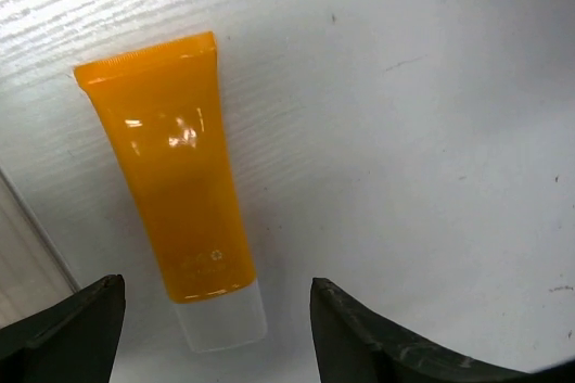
Is the orange tube located at <176, 170> most distant from the left or right edge of the photo? right
If the image were displayed upside down on a monitor, which of the orange tube located at <176, 170> or the white cap located at <220, 318> would a viewer see further up the screen? the white cap
